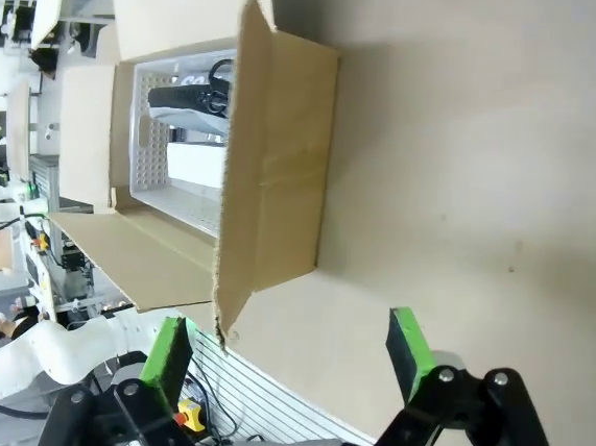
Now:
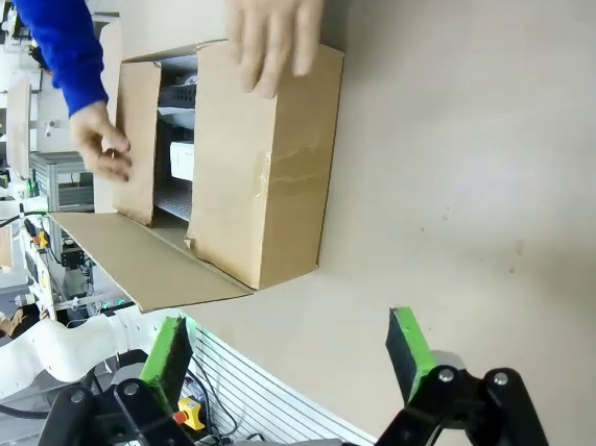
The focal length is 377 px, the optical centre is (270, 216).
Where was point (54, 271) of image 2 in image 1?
[55, 273]
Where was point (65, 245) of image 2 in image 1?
[65, 247]
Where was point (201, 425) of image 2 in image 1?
[202, 427]
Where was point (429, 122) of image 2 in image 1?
[426, 121]
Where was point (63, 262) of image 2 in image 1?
[63, 264]
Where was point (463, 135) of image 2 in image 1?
[461, 134]
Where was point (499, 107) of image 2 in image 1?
[497, 106]
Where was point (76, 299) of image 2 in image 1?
[77, 301]
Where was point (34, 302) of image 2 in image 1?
[35, 304]
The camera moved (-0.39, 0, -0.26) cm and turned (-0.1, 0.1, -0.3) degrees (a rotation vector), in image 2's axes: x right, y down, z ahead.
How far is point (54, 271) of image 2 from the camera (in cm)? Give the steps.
In image 1: (55, 273)
Lens distortion: too large to triangulate
Depth by eye ≈ 222.8 cm
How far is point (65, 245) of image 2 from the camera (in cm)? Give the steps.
In image 1: (65, 247)
Lens distortion: too large to triangulate
Depth by eye ≈ 209.4 cm
